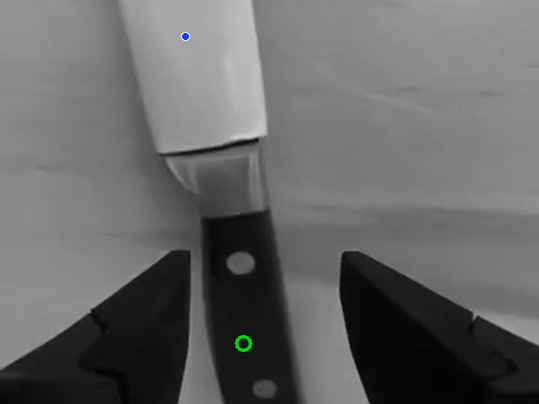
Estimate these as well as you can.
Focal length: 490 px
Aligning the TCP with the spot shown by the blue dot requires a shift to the left.
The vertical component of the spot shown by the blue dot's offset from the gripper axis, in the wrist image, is 2 in up.
